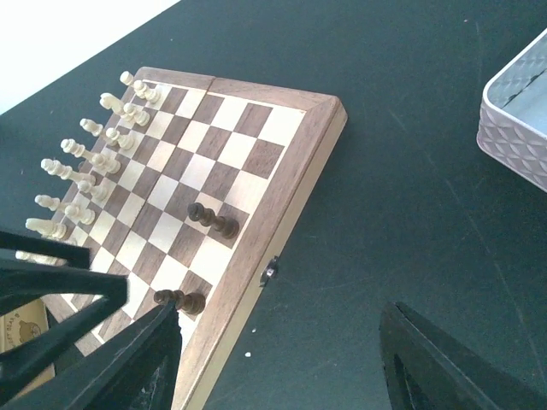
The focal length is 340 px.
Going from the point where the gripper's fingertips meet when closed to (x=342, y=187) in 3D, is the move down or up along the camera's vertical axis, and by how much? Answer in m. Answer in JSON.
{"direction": "up", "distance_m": 0.048}

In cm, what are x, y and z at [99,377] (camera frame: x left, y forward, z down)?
(2.9, 5.6, 2.9)

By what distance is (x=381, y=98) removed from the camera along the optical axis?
0.884 feet

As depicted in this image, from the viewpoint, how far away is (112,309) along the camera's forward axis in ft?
0.565

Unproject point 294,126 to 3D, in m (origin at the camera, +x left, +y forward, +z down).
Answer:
(-0.020, 0.270, -0.064)

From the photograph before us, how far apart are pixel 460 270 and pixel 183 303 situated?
0.183 meters

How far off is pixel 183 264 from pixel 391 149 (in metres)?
0.188

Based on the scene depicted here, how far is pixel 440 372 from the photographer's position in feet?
0.201

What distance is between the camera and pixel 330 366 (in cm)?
21.9

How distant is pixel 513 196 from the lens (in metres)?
0.203

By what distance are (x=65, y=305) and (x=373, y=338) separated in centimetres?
29.4

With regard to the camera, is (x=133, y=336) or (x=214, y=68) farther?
(x=214, y=68)

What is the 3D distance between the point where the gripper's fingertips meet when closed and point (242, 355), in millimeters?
176

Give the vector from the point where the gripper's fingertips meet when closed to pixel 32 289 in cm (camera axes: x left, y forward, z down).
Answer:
(10.1, 4.1, 0.1)

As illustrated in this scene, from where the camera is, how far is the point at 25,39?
566mm

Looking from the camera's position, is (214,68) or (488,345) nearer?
(488,345)

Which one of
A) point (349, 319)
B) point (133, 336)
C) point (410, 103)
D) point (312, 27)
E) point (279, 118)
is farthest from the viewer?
point (312, 27)

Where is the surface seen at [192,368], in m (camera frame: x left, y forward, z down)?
(0.056, 0.239, 0.117)

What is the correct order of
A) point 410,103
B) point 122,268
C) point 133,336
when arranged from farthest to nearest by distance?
point 122,268, point 410,103, point 133,336

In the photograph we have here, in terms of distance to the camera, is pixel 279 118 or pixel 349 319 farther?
pixel 279 118

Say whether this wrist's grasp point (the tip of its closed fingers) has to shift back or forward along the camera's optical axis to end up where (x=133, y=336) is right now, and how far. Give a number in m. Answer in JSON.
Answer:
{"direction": "back", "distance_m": 0.025}

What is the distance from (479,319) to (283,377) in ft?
0.428

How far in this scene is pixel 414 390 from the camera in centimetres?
7.8

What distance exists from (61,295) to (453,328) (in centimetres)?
35.2

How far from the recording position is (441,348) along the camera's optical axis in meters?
0.065

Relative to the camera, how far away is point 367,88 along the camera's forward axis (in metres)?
0.279

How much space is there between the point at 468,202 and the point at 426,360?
17.9 centimetres
